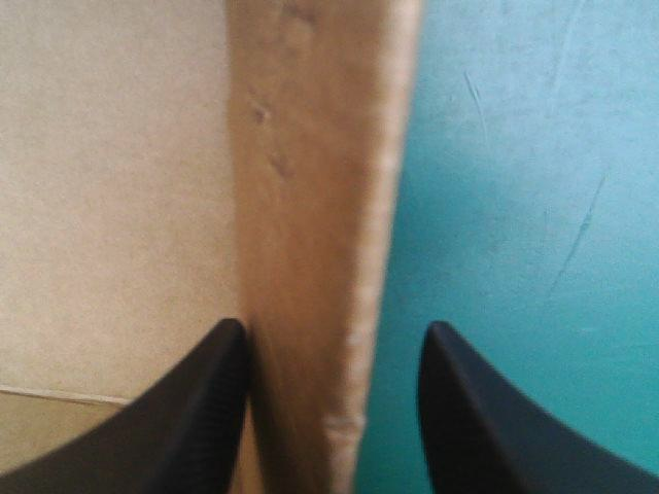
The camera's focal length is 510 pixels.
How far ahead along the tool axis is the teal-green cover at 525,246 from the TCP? Approx. 4.1 cm.
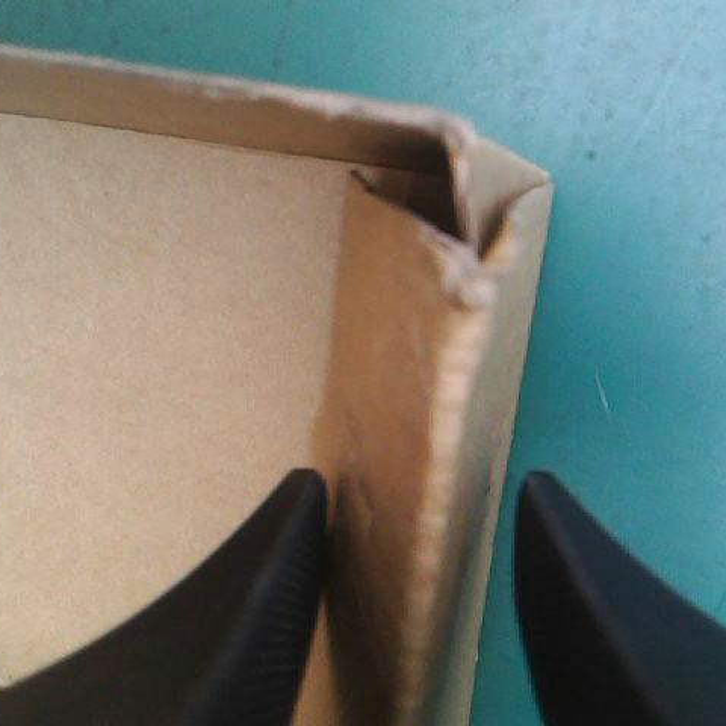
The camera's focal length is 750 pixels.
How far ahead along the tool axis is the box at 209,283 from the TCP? Approx. 8.1 cm.
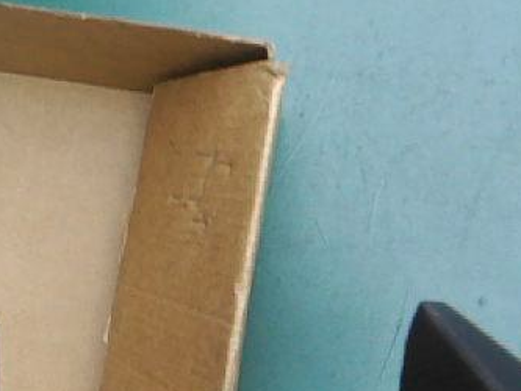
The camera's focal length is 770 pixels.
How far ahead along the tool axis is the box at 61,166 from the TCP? Approx. 24.1 cm.
